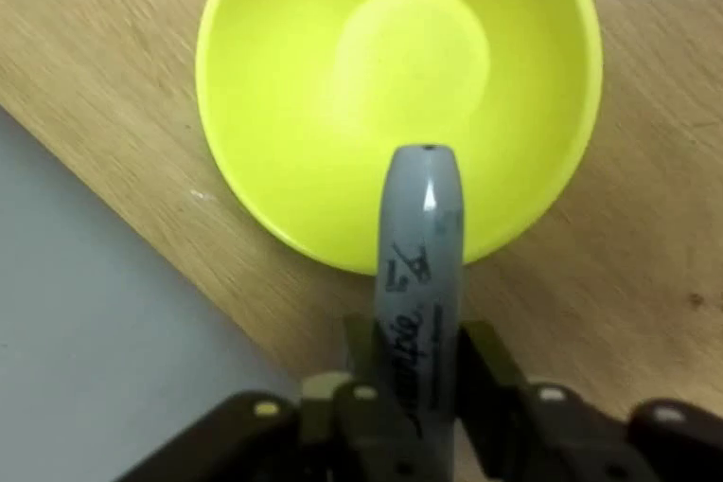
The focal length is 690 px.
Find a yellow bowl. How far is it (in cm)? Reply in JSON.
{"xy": [371, 54], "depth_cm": 35.3}
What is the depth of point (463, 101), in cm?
34.6
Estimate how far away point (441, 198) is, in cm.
15.3
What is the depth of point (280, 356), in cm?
45.4
